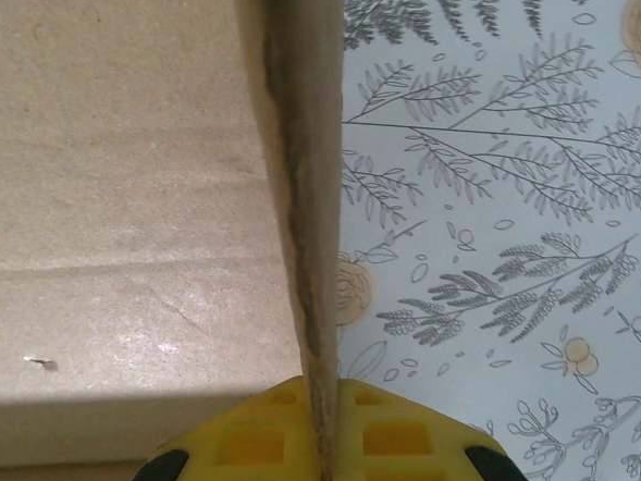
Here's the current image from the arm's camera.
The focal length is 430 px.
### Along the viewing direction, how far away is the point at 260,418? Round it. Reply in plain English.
Along the camera's viewing axis, the point at 260,418 is 7 cm out.

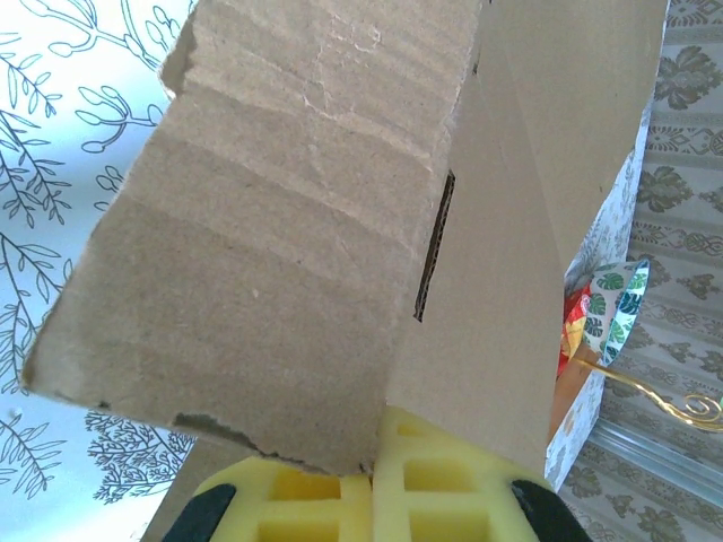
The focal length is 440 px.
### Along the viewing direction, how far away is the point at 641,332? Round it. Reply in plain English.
Along the camera's viewing axis, the point at 641,332 is 73 cm out.

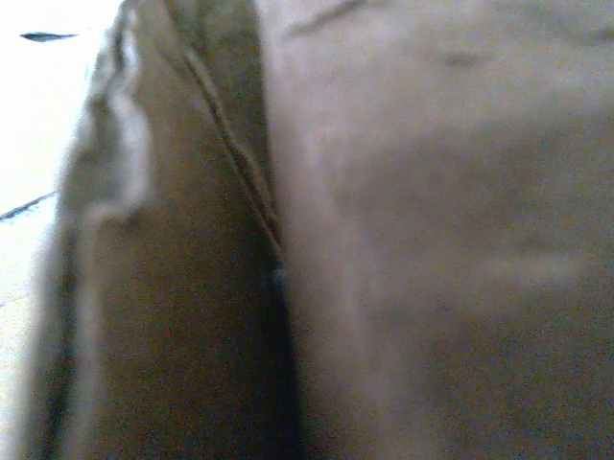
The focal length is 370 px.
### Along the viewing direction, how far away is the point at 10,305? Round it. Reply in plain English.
Along the camera's viewing axis, the point at 10,305 is 18 cm out.

